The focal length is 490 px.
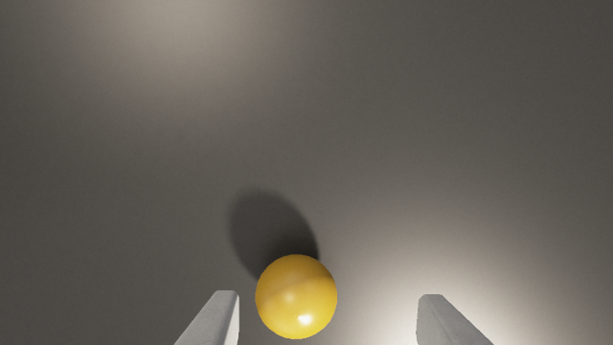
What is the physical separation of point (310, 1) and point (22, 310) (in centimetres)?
21.9

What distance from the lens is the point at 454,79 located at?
0.774ft

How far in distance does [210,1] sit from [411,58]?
99 mm

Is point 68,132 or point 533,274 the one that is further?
point 533,274

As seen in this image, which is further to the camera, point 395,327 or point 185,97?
point 395,327

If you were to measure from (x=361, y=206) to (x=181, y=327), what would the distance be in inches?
4.59

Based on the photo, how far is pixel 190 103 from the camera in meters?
0.236

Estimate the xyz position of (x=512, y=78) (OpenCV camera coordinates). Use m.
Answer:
(0.100, -0.046, 0.236)

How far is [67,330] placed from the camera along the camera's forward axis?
26.1cm

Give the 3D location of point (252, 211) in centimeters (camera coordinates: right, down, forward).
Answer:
(-2.8, 2.0, 24.9)

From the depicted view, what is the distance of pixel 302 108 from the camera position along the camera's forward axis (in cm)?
23.8

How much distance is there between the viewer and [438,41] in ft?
0.761

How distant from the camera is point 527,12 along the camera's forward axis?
23.0 centimetres

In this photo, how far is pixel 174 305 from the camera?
0.259 metres

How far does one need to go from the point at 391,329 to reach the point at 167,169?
146mm

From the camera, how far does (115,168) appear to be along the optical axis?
243 mm

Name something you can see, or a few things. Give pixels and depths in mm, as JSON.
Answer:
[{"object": "ball", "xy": [296, 296], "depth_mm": 218}]
